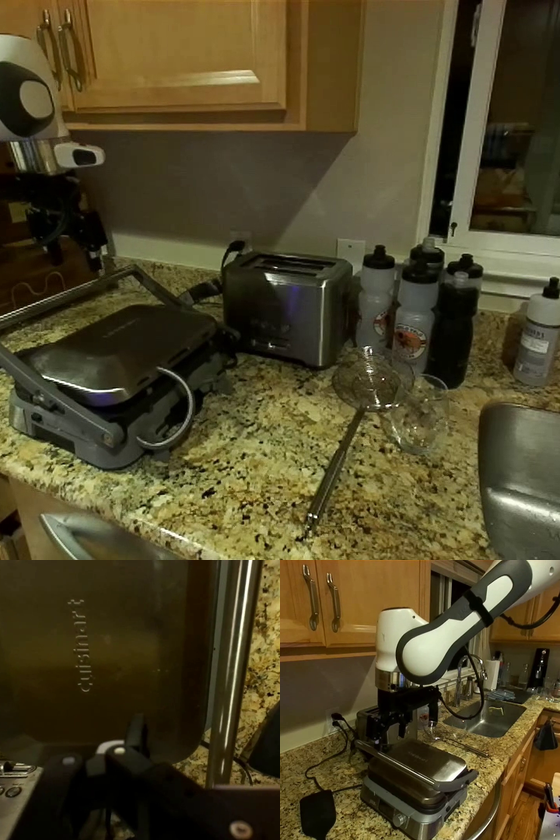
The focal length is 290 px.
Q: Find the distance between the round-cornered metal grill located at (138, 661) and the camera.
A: About 23.6 centimeters.
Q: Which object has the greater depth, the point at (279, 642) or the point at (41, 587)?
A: The point at (279, 642).
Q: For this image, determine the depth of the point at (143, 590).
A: About 21.3 centimeters.
